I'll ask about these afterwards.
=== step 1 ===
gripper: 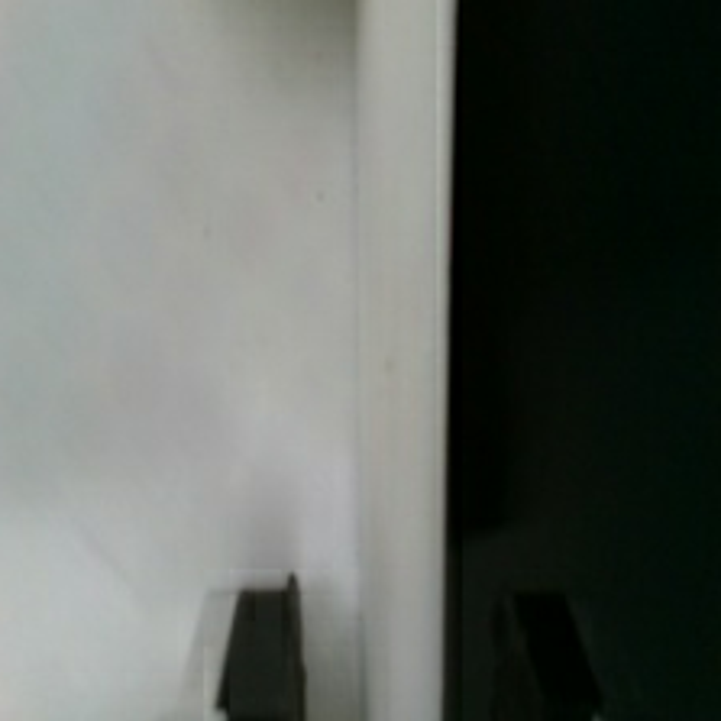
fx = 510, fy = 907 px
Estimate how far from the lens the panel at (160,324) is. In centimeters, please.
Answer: It's 7.3cm away.
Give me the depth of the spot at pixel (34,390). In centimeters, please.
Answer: Somewhere near 7.2cm.
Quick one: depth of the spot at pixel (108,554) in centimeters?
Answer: It's about 7.7cm away.
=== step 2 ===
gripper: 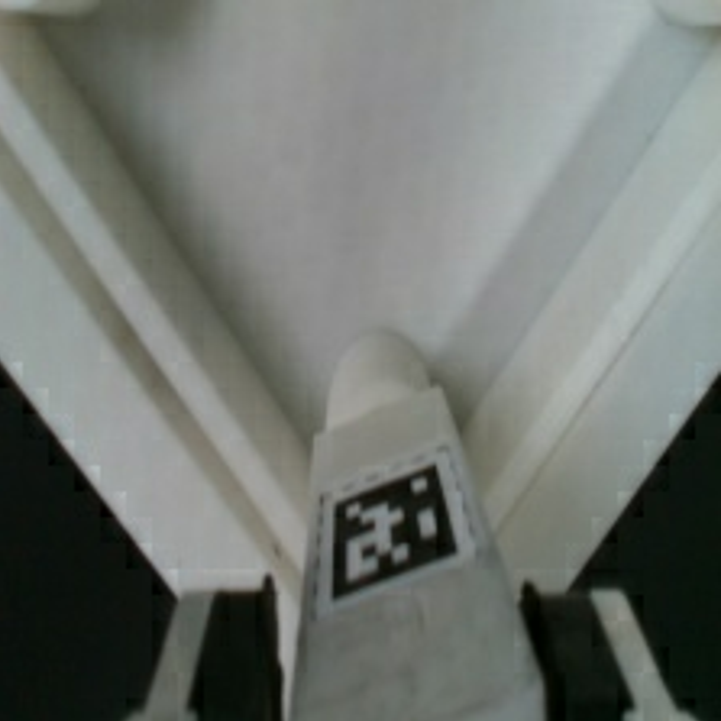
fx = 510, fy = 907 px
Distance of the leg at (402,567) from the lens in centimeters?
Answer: That's 7.3cm.
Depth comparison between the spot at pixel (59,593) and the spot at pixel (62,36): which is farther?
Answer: I think the spot at pixel (59,593).
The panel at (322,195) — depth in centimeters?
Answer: I'd say 14.0cm.
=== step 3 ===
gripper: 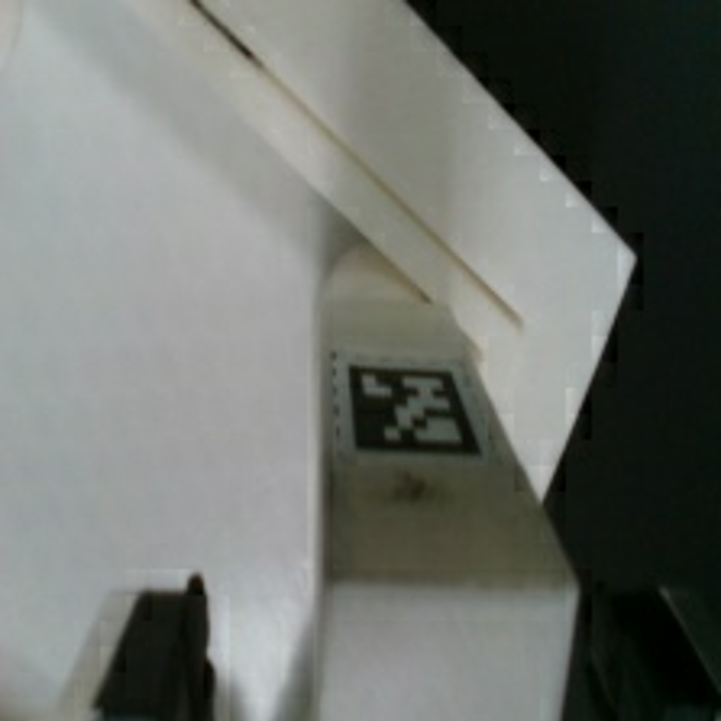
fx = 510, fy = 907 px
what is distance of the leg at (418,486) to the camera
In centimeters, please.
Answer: The camera is 7.1cm from the leg at (418,486).
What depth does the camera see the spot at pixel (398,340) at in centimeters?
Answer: It's 10.5cm away.
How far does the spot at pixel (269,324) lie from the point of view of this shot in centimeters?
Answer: The camera is 14.3cm from the spot at pixel (269,324).
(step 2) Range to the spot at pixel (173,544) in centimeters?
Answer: 12.9cm or so.
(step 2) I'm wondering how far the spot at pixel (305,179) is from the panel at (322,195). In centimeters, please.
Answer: That's roughly 0.5cm.
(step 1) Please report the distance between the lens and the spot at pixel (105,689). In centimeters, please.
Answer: About 8.0cm.
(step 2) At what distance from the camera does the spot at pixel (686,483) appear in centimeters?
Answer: The depth is 16.1cm.
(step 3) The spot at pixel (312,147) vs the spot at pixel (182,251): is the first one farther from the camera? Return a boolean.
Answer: false
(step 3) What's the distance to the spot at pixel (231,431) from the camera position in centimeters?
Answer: Roughly 14.8cm.
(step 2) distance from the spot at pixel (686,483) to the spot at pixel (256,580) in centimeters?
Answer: They're about 13.3cm apart.
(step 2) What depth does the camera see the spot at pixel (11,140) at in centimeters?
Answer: That's 11.1cm.
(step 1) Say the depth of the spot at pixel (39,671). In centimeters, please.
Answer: I'd say 7.9cm.
